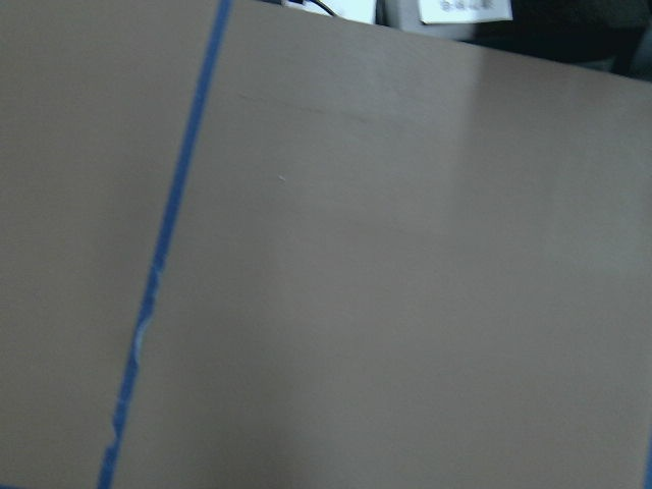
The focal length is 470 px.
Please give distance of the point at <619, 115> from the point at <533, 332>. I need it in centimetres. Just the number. 18.7
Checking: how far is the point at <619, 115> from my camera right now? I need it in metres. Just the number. 0.373
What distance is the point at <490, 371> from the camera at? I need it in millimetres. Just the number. 350
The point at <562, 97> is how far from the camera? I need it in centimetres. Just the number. 37.1
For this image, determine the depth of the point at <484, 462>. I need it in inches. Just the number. 13.6
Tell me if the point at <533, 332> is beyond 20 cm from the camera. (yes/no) Yes.
